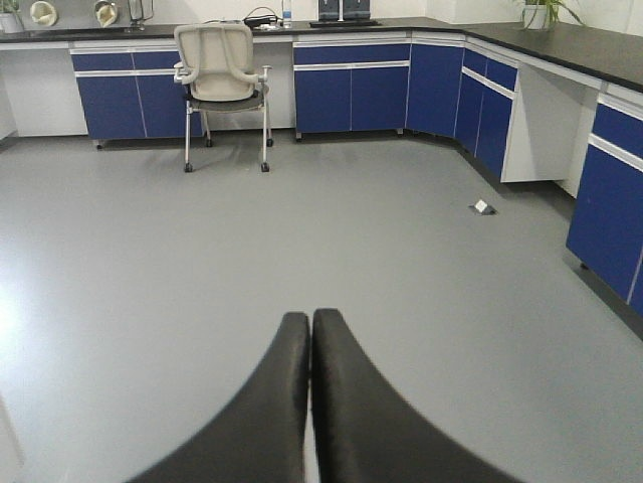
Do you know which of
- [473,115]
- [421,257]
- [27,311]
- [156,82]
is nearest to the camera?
[27,311]

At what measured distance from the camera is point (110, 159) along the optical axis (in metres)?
3.227

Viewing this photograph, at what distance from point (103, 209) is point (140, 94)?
1055mm

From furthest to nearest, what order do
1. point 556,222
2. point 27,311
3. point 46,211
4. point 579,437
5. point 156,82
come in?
point 156,82
point 46,211
point 556,222
point 27,311
point 579,437

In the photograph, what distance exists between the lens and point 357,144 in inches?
134.45

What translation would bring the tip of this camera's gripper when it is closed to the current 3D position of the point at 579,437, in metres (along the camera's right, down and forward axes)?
(0.663, 0.511, 1.121)

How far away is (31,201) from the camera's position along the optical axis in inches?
104.14

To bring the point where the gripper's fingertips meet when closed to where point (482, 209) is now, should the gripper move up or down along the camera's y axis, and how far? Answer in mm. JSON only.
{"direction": "up", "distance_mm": 73}

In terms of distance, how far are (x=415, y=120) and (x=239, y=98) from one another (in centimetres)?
125.3

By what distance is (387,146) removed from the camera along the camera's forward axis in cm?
337.4

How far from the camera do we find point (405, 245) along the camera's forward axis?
213.3cm

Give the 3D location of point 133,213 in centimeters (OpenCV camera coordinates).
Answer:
(-88.9, -2.4, 248.6)

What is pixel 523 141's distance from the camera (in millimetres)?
2466

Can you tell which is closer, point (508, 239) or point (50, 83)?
point (508, 239)

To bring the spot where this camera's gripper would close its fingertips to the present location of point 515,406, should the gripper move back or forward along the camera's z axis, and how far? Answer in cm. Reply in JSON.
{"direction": "forward", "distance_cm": 121.4}

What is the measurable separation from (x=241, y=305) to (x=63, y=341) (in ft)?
1.896

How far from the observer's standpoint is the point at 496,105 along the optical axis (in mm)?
2566

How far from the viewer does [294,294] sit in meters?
1.818

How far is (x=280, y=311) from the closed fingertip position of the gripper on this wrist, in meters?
1.639

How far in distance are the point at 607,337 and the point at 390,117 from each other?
7.196 ft

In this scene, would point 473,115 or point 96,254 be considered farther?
point 473,115

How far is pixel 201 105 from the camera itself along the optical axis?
2909 mm

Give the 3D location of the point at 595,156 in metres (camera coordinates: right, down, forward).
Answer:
(0.963, -0.211, 1.704)

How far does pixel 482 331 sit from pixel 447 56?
2.017m

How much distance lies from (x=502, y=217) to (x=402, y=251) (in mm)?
595

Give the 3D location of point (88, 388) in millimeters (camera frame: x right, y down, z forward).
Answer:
(-633, 484, 1423)

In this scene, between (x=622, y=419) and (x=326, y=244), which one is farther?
(x=326, y=244)
